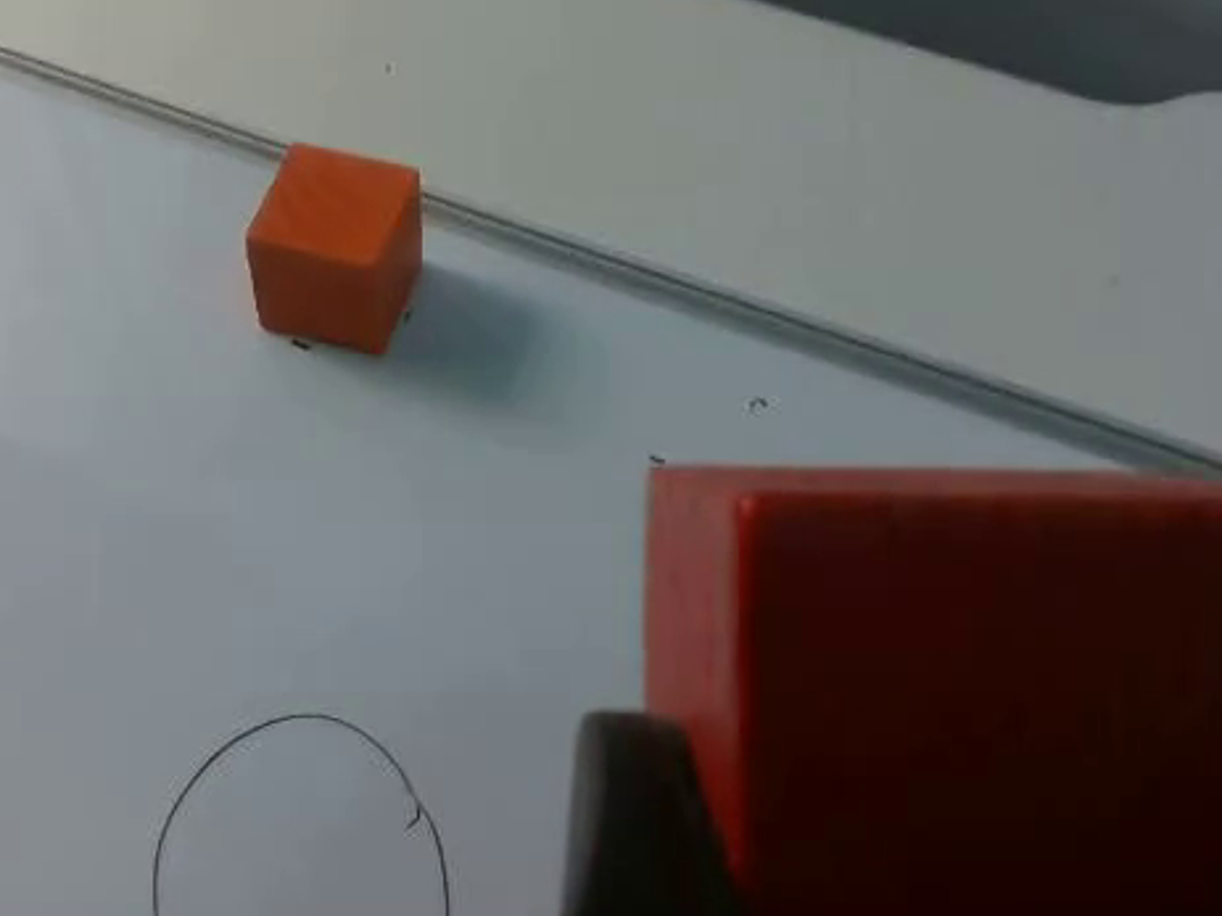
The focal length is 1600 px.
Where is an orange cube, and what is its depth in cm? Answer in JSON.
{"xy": [333, 233], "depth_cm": 55.8}
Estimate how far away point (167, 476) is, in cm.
56.8
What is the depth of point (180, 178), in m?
0.646
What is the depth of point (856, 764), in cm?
9.4
